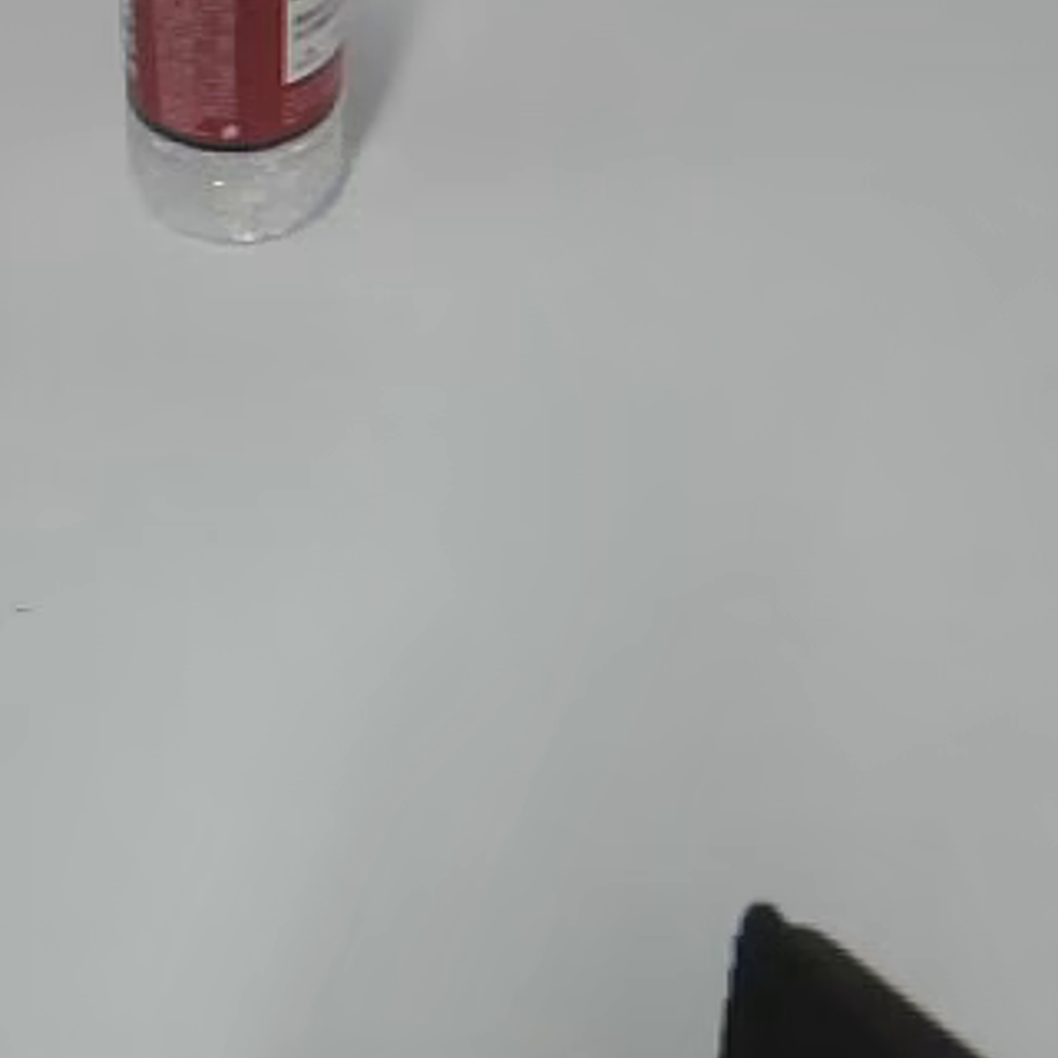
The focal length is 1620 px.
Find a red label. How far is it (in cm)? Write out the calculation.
Location: (229, 44)
Opposite edges: (130, 56), (342, 56)
Size in the image = 342 - 130 = 212 px
Real size: about 5.6 cm
Depth = focal length * real size / size in the image = 1620 * 5.6 / 212 = 42.8 cm
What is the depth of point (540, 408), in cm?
44.9
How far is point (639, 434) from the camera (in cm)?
44.5
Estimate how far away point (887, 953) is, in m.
0.36
